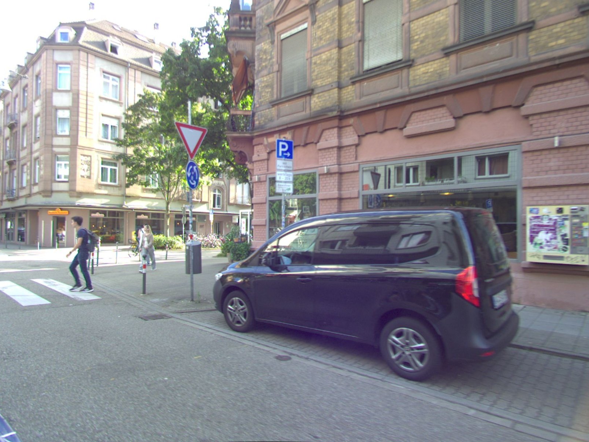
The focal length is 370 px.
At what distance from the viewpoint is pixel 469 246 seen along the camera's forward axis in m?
3.67

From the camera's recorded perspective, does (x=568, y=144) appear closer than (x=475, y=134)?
Yes

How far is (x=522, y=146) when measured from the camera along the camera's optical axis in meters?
7.48

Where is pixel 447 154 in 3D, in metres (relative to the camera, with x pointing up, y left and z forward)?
(1.43, -3.38, 8.39)

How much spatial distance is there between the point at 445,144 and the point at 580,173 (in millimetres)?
2476

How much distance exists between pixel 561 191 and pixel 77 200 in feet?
98.9

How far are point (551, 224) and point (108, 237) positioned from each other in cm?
3082

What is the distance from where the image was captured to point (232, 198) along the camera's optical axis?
39.6 meters

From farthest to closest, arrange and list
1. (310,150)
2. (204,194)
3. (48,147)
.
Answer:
(204,194), (48,147), (310,150)

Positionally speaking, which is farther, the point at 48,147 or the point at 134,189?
the point at 134,189

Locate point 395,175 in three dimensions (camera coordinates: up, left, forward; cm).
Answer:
(164, -379, 1405)

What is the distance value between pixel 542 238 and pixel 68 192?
30.2 m

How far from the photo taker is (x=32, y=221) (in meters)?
30.0

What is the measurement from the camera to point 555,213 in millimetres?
6868

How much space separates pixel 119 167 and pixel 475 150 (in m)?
29.3

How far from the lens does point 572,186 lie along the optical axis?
6.98m

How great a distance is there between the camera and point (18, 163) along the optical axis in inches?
1289

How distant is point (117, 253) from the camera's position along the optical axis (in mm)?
15977

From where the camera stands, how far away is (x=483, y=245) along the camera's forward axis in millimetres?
3743

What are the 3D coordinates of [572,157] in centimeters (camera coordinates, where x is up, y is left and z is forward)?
(112, -501, 699)

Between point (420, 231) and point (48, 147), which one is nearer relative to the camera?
point (420, 231)

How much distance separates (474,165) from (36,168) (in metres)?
32.8

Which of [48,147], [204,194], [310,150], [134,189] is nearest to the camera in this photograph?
[310,150]
